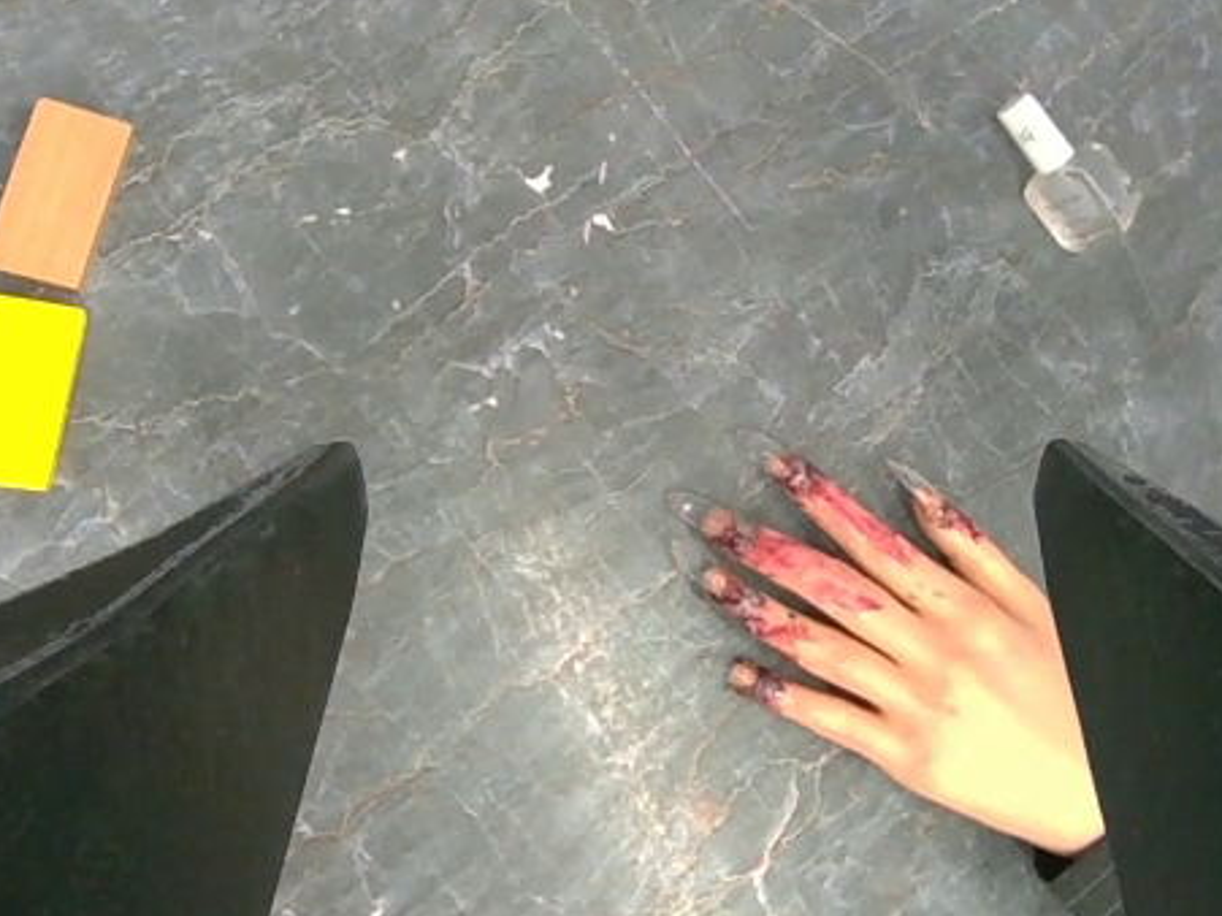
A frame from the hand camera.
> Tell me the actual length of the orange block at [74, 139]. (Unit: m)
The overall length of the orange block at [74, 139] works out to 0.05 m.
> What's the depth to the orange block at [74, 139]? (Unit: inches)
The camera is separated from the orange block at [74, 139] by 13 in.
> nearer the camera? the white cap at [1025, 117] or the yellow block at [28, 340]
The white cap at [1025, 117] and the yellow block at [28, 340] differ in depth, and the closer of them is the yellow block.
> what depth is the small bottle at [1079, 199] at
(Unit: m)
The distance from the camera to the small bottle at [1079, 199] is 0.49 m.
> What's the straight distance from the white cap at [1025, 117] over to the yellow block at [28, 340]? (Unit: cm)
Going straight from the white cap at [1025, 117] to the yellow block at [28, 340] covers 36 cm.
